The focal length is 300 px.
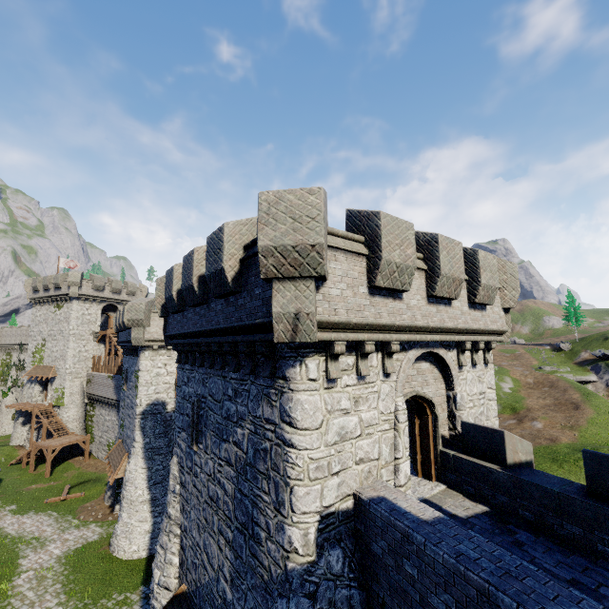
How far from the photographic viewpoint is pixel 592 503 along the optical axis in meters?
6.35

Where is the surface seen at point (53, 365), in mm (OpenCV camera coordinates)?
(-32963, 8069, 40031)

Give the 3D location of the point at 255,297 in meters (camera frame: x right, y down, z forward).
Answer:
(-1.17, -0.17, 7.29)

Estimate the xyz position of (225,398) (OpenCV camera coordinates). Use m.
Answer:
(-2.48, 2.92, 9.50)

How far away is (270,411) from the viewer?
7.29 metres

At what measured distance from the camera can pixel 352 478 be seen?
7125 mm

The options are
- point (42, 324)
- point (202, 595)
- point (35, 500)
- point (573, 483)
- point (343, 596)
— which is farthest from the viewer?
point (42, 324)

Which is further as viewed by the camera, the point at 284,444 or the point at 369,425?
the point at 369,425

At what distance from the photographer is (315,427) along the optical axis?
665 centimetres

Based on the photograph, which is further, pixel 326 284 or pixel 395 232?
pixel 395 232

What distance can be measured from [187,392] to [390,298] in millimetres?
9246

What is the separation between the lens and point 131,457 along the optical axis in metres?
21.7

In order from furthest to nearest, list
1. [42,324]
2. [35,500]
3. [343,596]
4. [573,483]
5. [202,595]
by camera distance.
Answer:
[42,324]
[35,500]
[202,595]
[573,483]
[343,596]

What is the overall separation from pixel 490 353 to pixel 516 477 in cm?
550

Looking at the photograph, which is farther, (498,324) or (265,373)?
(498,324)

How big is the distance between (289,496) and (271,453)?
990 millimetres

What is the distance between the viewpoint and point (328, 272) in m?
6.73

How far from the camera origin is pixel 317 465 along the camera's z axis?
657 centimetres

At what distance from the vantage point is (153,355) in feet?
74.4

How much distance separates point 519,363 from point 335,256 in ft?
201

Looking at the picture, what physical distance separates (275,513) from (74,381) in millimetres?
44192

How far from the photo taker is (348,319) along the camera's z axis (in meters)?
6.86

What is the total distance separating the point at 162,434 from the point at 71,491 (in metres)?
16.2
